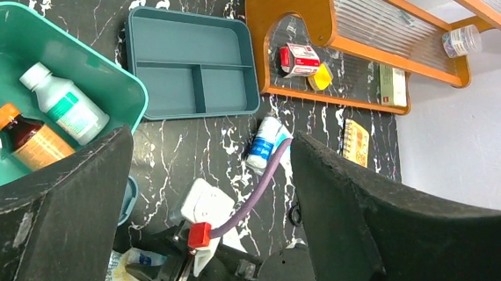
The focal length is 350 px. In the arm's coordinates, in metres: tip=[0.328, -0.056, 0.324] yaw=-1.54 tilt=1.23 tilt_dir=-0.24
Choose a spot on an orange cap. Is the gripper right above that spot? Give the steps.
Orange cap: pixel (3, 116)
Spot straight below the gripper: (49, 165)
Error right in the image ≈ -0.055 m
Error up in the image ≈ 0.044 m
Image right, in the arm's axes = (cos(yaw), sin(yaw)) = (cos(-1.54), sin(-1.54)) = (0.031, -1.000)
Image up, in the arm's axes = (-sin(yaw), cos(yaw)) = (1.000, 0.031)
Move = error right × image right + error up × image up = -0.055 × (0.031, -1.000) + 0.044 × (1.000, 0.031) = (0.042, 0.056) m
Goal = tip + move = (0.328, -0.056) + (0.042, 0.056) = (0.370, 0.000) m
Length of the move = √(0.042² + 0.056²) = 0.070 m
Lined up (within 0.02 m)? 0.070 ≥ 0.02, so no
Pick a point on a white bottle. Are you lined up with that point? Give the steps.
White bottle: pixel (62, 100)
Spot straight below the gripper: (49, 165)
Error right in the image ≈ -0.004 m
Error up in the image ≈ 0.065 m
Image right, in the arm's axes = (cos(yaw), sin(yaw)) = (cos(-1.54), sin(-1.54)) = (0.031, -1.000)
Image up, in the arm's axes = (-sin(yaw), cos(yaw)) = (1.000, 0.031)
Move = error right × image right + error up × image up = -0.004 × (0.031, -1.000) + 0.065 × (1.000, 0.031) = (0.065, 0.006) m
Goal = tip + move = (0.328, -0.056) + (0.065, 0.006) = (0.393, -0.050) m
Length of the move = √(0.065² + 0.006²) = 0.065 m
Lined up (within 0.02 m)? 0.065 ≥ 0.02, so no
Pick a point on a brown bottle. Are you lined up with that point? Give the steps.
Brown bottle: pixel (32, 142)
Spot straight below the gripper: (49, 165)
Error right in the image ≈ -0.027 m
Error up in the image ≈ 0.019 m
Image right, in the arm's axes = (cos(yaw), sin(yaw)) = (cos(-1.54), sin(-1.54)) = (0.031, -1.000)
Image up, in the arm's axes = (-sin(yaw), cos(yaw)) = (1.000, 0.031)
Move = error right × image right + error up × image up = -0.027 × (0.031, -1.000) + 0.019 × (1.000, 0.031) = (0.018, 0.028) m
Goal = tip + move = (0.328, -0.056) + (0.018, 0.028) = (0.346, -0.028) m
Length of the move = √(0.018² + 0.028²) = 0.033 m
Lined up (within 0.02 m)? 0.033 ≥ 0.02, so no
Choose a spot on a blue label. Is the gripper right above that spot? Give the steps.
Blue label: pixel (261, 148)
Spot straight below the gripper: (49, 165)
Error right in the image ≈ 0.303 m
Error up in the image ≈ 0.037 m
Image right, in the arm's axes = (cos(yaw), sin(yaw)) = (cos(-1.54), sin(-1.54)) = (0.031, -1.000)
Image up, in the arm's axes = (-sin(yaw), cos(yaw)) = (1.000, 0.031)
Move = error right × image right + error up × image up = 0.303 × (0.031, -1.000) + 0.037 × (1.000, 0.031) = (0.046, -0.302) m
Goal = tip + move = (0.328, -0.056) + (0.046, -0.302) = (0.374, -0.358) m
Length of the move = √(0.046² + (-0.302)²) = 0.305 m
Lined up (within 0.02 m)? 0.305 ≥ 0.02, so no
